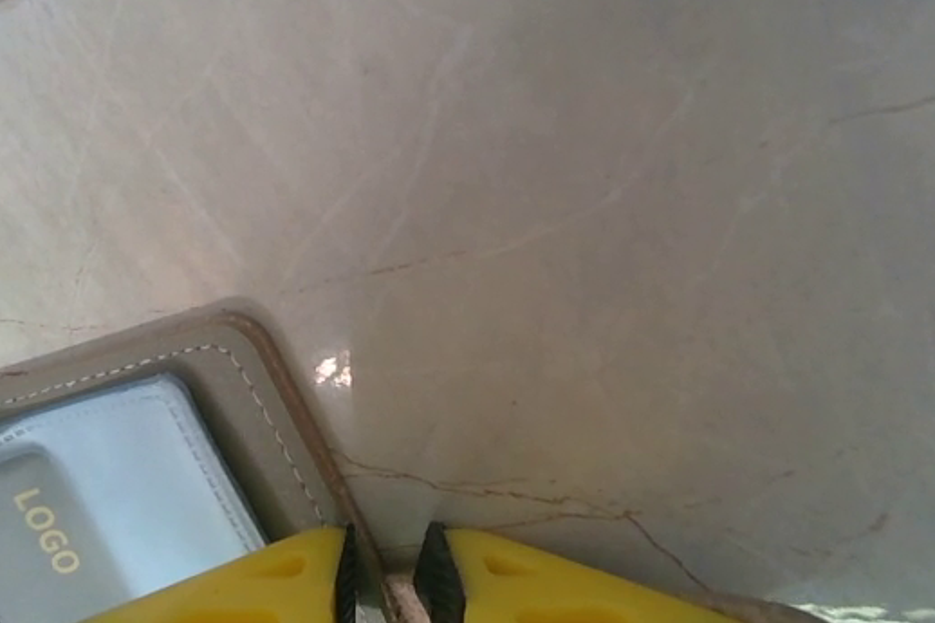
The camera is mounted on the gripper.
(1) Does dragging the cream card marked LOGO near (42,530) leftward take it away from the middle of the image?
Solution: yes
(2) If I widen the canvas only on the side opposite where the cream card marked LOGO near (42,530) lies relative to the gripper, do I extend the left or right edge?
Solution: right
